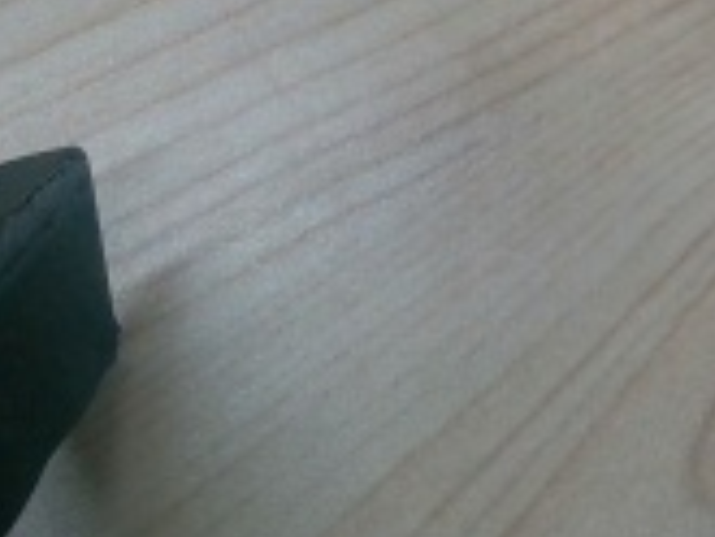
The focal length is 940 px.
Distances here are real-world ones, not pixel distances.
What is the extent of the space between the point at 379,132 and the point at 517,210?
0.061 ft

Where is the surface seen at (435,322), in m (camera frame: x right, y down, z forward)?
(0.009, 0.006, 0.102)

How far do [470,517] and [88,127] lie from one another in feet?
0.204

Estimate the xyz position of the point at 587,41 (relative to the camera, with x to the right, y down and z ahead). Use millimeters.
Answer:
(28, -28, 111)

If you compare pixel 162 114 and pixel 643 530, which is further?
pixel 162 114

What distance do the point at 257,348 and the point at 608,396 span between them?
3.7 cm

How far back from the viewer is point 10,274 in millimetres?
78

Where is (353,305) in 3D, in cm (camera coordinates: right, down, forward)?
(0.0, 0.4, 10.3)

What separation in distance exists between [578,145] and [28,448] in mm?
65

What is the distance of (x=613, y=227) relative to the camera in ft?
0.338

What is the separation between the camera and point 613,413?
0.316 feet

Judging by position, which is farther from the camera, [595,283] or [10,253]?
[595,283]

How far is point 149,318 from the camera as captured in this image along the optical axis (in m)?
0.105

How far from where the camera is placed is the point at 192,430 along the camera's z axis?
3.96 inches

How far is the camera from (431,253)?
10.4 centimetres

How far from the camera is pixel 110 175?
11.1 centimetres

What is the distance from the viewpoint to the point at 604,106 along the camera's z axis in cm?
10.8

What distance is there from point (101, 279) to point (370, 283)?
28 mm

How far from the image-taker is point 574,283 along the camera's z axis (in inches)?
3.99

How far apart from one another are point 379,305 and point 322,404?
0.48 inches

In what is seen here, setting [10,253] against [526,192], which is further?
[526,192]
